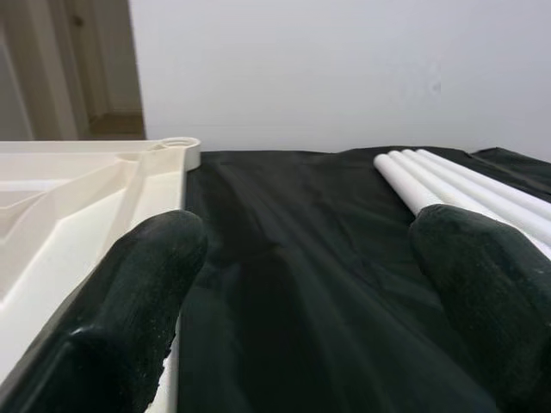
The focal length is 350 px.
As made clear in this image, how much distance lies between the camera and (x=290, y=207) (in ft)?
1.30

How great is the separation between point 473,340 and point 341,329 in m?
0.17

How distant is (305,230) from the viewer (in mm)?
354

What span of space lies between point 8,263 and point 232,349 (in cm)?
18.9

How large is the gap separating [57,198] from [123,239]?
33.0 centimetres

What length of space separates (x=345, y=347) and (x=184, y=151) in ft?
1.14

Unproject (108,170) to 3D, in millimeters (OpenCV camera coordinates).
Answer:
(-197, -39, 402)

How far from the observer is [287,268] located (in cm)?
29.0

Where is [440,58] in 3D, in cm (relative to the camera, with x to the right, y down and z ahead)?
(28.8, -26.4, 62.7)

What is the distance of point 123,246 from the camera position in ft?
0.23

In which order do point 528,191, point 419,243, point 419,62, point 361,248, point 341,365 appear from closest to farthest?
point 419,243 → point 341,365 → point 361,248 → point 528,191 → point 419,62

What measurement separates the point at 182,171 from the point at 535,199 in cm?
40.6

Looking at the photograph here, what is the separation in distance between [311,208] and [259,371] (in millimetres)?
225

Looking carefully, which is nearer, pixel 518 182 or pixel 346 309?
pixel 346 309

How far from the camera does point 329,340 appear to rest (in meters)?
0.22

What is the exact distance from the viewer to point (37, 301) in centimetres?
23.6

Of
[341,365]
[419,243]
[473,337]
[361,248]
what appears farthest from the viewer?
[361,248]

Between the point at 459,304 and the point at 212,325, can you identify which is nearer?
the point at 459,304

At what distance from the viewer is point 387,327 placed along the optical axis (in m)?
0.23

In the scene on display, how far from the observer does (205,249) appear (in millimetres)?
99

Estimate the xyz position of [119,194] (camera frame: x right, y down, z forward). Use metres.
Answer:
(-0.179, -0.011, 0.388)

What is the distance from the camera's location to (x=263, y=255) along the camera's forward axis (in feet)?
1.01
